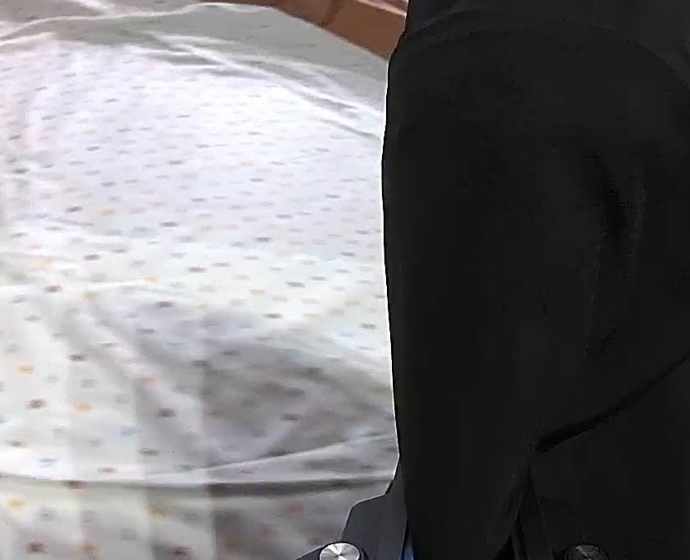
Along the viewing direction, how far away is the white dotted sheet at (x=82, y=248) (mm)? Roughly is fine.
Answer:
347 millimeters
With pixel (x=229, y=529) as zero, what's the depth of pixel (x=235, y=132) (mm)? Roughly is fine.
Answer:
270 millimeters
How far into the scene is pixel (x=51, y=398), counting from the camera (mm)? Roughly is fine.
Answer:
265 millimeters
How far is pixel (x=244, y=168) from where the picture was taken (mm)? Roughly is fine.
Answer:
496 millimeters
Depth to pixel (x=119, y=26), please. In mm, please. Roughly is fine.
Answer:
552 millimeters
